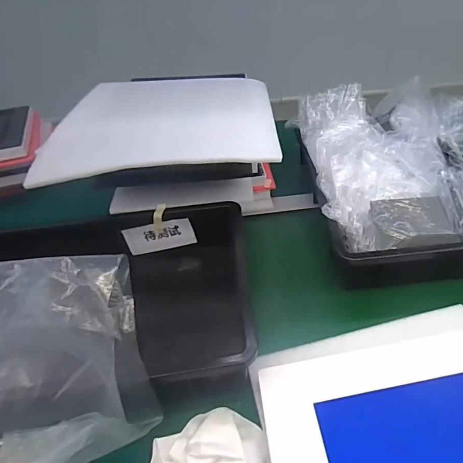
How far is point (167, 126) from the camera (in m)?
0.603
